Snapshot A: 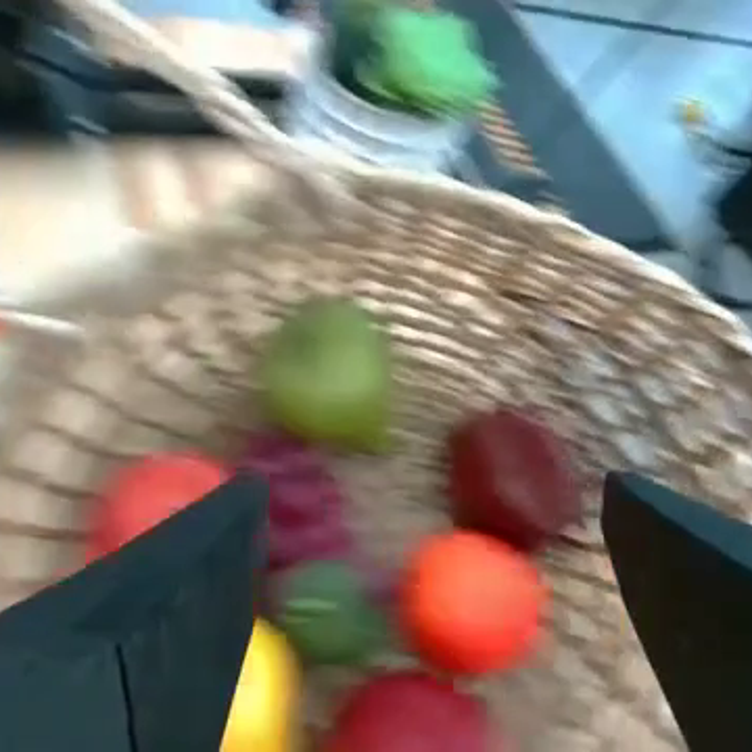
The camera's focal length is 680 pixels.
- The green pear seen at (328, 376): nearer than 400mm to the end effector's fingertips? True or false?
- true
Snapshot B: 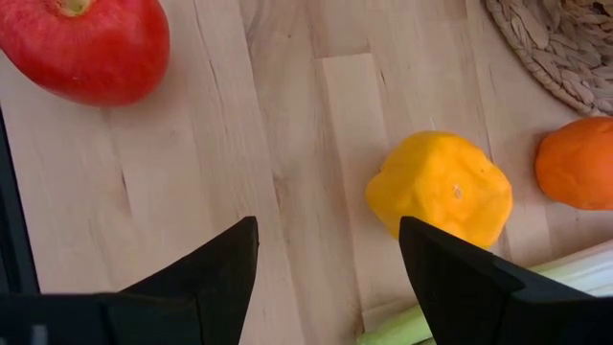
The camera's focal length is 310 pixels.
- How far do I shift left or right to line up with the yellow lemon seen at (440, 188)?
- Around 60mm to the right.
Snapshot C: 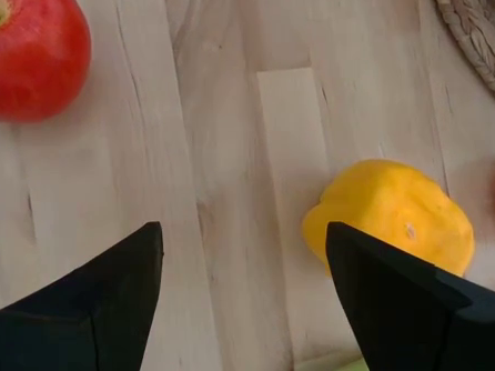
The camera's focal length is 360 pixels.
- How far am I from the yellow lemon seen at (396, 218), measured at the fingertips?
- That's about 96mm.
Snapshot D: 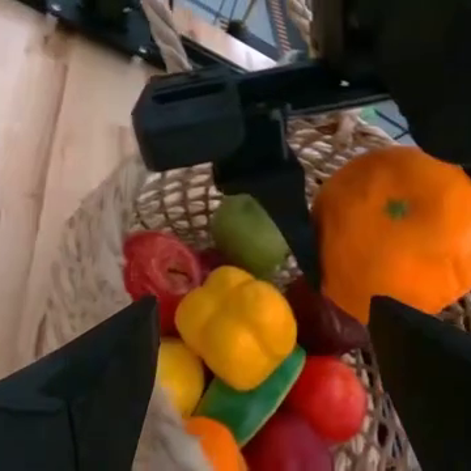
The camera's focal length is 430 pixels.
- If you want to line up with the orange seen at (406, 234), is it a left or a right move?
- Right, judging by the image.
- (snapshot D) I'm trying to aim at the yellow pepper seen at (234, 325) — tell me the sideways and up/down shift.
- Go 10mm to the left and 88mm down.
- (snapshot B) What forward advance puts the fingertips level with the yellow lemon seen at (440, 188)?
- About 57mm along the axis.
